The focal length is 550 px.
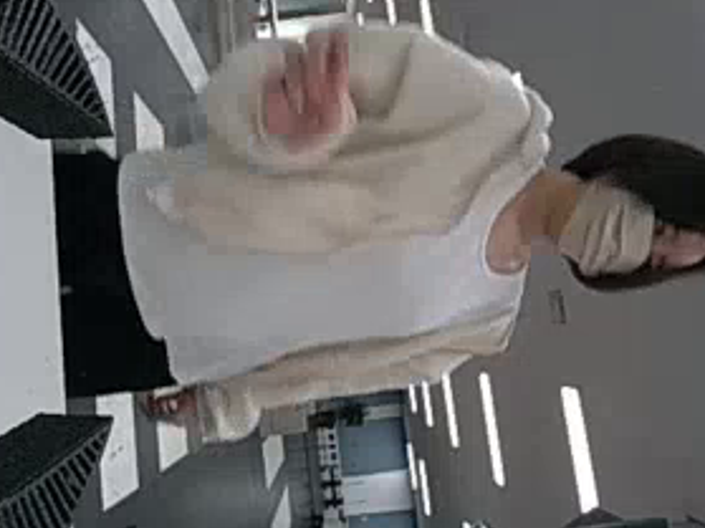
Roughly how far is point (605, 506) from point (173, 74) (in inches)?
174.51

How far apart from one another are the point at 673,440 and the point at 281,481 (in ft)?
19.35

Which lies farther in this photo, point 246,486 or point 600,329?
point 246,486

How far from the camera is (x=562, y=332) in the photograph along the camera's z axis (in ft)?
13.54

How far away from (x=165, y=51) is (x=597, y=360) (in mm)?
3792

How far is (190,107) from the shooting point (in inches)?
188.27

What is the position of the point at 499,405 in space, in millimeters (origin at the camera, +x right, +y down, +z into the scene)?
(1557, 1523, 6009)

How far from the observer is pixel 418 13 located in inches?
302.59

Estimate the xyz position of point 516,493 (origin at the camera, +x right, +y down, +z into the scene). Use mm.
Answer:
(1648, 2331, 5648)

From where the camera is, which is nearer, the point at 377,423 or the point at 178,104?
the point at 178,104

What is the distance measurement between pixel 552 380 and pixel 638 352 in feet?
4.36

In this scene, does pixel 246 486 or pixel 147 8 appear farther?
pixel 246 486

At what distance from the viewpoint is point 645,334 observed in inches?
120.30

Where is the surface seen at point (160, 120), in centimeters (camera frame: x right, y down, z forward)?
(-134.6, -100.9, 374.8)

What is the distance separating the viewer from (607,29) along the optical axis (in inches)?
122.16

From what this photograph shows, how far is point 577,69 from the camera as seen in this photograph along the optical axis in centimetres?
348.7

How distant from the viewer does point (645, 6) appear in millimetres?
2751

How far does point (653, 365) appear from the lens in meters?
3.02

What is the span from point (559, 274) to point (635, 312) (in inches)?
38.53

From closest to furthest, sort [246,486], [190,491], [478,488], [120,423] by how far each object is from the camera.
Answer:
[120,423], [190,491], [246,486], [478,488]

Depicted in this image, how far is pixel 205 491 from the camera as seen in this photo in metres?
3.77

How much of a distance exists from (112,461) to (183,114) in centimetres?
301.9

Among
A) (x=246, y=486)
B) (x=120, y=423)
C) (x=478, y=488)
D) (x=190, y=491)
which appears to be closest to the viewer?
(x=120, y=423)
